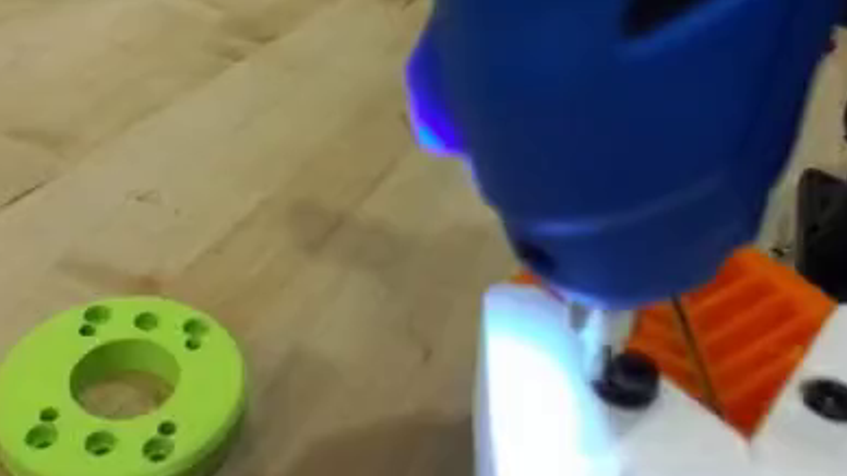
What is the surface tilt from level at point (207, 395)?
1°.

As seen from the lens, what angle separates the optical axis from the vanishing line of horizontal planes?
39°.

